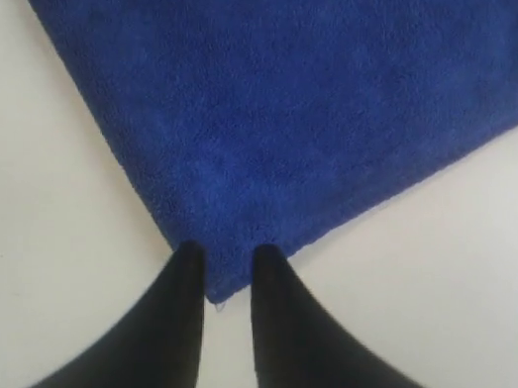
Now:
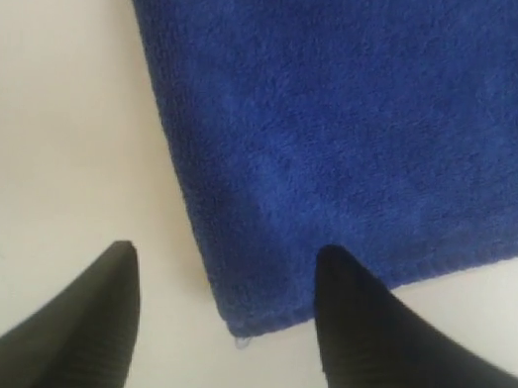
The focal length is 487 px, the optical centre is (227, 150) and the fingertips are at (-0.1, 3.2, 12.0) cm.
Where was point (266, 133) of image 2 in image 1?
[198, 142]
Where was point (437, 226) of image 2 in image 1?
[349, 176]
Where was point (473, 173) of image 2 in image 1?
[364, 128]
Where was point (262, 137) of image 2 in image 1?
[195, 146]
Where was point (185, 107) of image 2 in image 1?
[128, 139]
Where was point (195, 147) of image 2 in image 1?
[144, 167]
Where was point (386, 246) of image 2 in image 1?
[314, 203]
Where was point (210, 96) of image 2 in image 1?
[145, 126]
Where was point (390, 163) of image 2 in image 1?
[299, 138]
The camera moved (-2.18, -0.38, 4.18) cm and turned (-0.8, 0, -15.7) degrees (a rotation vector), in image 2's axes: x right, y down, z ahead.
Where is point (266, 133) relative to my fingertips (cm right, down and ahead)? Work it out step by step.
In image 1: (198, 142)
Lens distortion: small
Corrected for the turn = (198, 142) rotated by (0.8, 0, 15.7) degrees = (202, 128)
Parallax in x = 202 - 266 = -64 px
Pixels from centre = 202 - 227 = -25 px
Depth = (focal length * move right - pixels from centre * move ahead) / parallax = (487 * (-2.18) - (-25) * 4.18) / (-64) = (-1061.66 - (-104.5)) / (-64) = -957.16 / (-64) = 15.0 cm
Right of the camera = (x - centre x) * depth / focal length = (266 - 227) * 15.0 / 487 = 1.2 cm
Down from the camera = (y - centre y) * depth / focal length = (133 - 150) * 15.0 / 487 = -0.5 cm
Offset = (right, down, depth) - fingertips = (1.2, -0.5, 15.0) - (-0.1, 3.2, 12.0) = (1.3, -3.7, 3.0) cm
Would closing now pinch that exact spot? no
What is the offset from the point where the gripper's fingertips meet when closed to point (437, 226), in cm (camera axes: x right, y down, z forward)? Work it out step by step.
In image 1: (349, 176)
Lens distortion: small
Corrected for the turn = (349, 176) rotated by (0.8, 0, 15.7) degrees = (338, 201)
Parallax in x = 338 - 437 = -99 px
Pixels from centre = 338 - 227 = 111 px
Depth = (focal length * move right - pixels from centre * move ahead) / parallax = (487 * (-2.18) - 111 * 4.18) / (-99) = (-1061.66 - 463.98) / (-99) = -1525.64 / (-99) = 15.4 cm
Right of the camera = (x - centre x) * depth / focal length = (437 - 227) * 15.4 / 487 = 6.6 cm
Down from the camera = (y - centre y) * depth / focal length = (226 - 150) * 15.4 / 487 = 2.4 cm
Offset = (right, down, depth) - fingertips = (6.6, 2.4, 15.4) - (-0.1, 3.2, 12.0) = (6.7, -0.8, 3.4) cm
Would closing now pinch that exact spot? no
